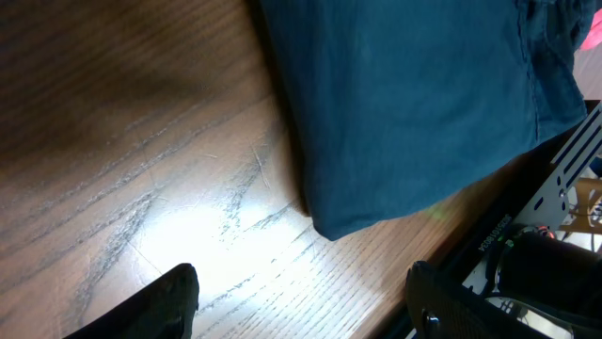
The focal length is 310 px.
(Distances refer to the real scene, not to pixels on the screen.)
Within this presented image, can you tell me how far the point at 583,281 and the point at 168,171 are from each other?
28.3cm

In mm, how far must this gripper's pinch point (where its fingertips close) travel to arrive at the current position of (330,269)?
128

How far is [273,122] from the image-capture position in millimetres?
174

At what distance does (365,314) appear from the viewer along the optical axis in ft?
0.798

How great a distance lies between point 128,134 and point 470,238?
10.92 inches

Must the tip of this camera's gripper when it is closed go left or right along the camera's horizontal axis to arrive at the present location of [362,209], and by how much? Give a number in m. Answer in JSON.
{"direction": "right", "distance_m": 0.037}

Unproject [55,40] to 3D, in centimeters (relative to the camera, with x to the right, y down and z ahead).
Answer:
(-10.0, -5.3, 12.2)

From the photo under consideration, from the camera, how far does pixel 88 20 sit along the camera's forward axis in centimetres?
12.6

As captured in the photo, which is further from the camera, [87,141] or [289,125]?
[289,125]

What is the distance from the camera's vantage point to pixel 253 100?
16.6 centimetres

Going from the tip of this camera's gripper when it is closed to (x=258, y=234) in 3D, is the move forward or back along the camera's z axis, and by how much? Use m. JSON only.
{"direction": "forward", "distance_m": 0.088}

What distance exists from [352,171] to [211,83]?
89 mm

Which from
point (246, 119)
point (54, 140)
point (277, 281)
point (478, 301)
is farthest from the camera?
point (277, 281)

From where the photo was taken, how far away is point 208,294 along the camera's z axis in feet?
0.576

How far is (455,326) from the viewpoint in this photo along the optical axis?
0.070 metres

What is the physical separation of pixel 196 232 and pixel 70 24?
0.108 meters

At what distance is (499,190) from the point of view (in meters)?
0.301

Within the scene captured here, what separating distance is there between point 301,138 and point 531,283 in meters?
0.221

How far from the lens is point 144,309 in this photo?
0.066 m

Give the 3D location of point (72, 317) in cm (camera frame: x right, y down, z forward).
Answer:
(-11.0, 7.1, 14.5)

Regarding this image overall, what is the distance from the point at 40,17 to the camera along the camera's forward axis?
0.390 ft

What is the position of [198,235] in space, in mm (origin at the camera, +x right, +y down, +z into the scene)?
(-57, 36, 166)

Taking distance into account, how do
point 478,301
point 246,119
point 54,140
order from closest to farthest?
point 478,301 → point 54,140 → point 246,119

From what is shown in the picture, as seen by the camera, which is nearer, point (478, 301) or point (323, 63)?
point (478, 301)

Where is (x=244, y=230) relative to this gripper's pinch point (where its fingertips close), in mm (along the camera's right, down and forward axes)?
(-34, 1, 83)

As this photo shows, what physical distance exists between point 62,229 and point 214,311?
0.299 feet

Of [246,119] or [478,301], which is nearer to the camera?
[478,301]
